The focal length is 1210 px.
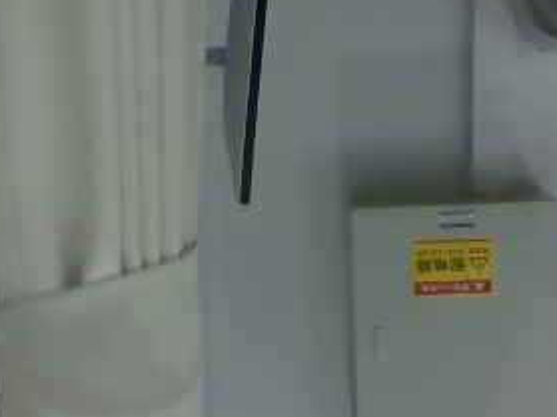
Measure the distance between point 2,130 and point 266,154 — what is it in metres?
1.902

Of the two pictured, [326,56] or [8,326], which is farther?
[326,56]

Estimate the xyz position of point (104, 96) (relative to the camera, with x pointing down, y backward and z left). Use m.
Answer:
(-0.069, -0.744, 0.107)

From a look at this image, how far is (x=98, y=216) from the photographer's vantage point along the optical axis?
0.760 metres

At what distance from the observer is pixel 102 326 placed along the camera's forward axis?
2.538ft

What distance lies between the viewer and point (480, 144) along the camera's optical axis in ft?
8.615

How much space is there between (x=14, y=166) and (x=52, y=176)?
0.024 m

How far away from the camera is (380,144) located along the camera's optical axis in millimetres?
2628

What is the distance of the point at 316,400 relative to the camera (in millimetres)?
2717

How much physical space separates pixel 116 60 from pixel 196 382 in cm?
23.3

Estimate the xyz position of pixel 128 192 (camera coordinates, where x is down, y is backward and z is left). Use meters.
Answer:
(-0.010, -0.769, 0.095)

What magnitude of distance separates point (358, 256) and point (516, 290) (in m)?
0.337

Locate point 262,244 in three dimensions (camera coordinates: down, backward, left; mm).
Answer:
(79, -2666, 35)

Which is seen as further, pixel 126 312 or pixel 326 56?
pixel 326 56

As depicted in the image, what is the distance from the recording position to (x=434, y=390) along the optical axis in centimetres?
268.6

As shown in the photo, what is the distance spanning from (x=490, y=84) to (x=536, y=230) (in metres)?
0.321

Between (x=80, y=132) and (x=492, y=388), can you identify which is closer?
(x=80, y=132)

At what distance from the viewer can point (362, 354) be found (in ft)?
8.771

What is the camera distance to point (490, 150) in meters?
2.629

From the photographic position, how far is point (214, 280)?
2680 millimetres

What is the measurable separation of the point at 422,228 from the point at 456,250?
85 millimetres
